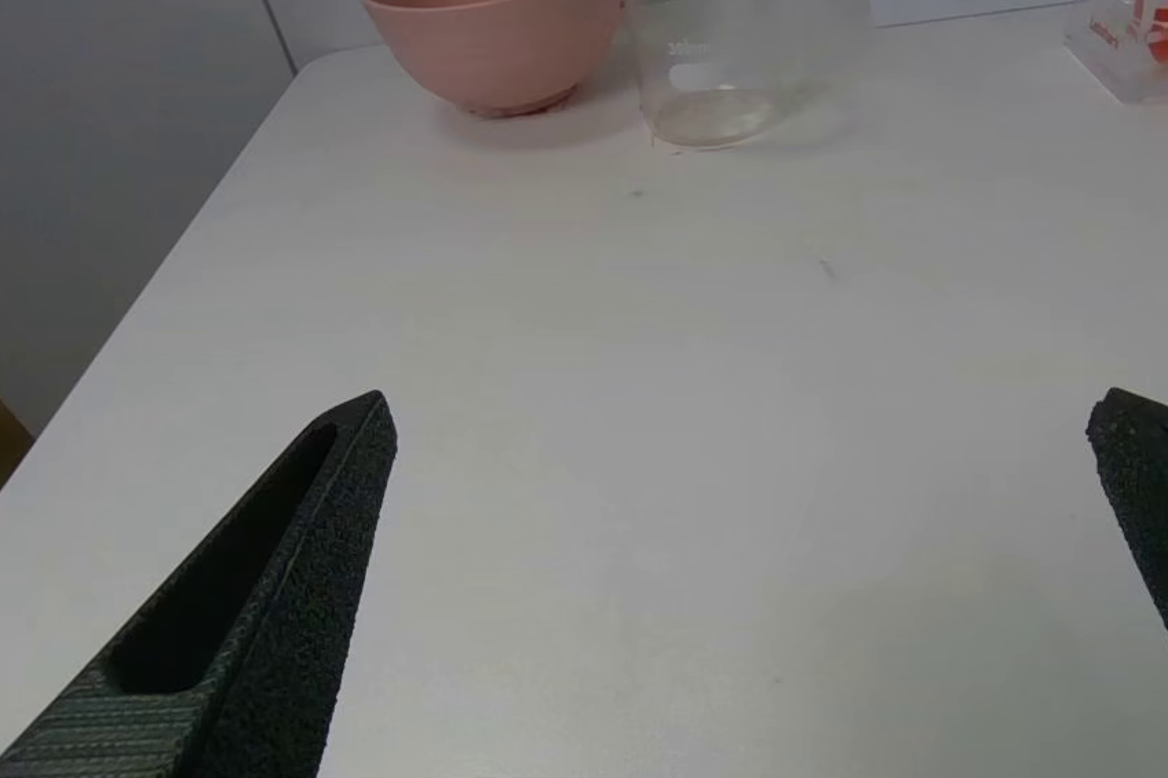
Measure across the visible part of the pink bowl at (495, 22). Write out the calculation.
Physical size ≈ 12.3 cm
Edges: (382, 36), (612, 36)
Size in the image = 612 − 382 = 230 px
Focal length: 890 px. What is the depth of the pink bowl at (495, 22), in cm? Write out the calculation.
Depth = focal length × physical size ÷ size in the image = 890 × 12.3 ÷ 230 = 47.6 cm
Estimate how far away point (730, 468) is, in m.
0.29
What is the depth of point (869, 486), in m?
0.28
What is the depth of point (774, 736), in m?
0.23
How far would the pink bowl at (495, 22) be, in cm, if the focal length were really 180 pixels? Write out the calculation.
Depth = focal length × physical size ÷ size in the image = 180 × 12.3 ÷ 230 = 9.6 cm
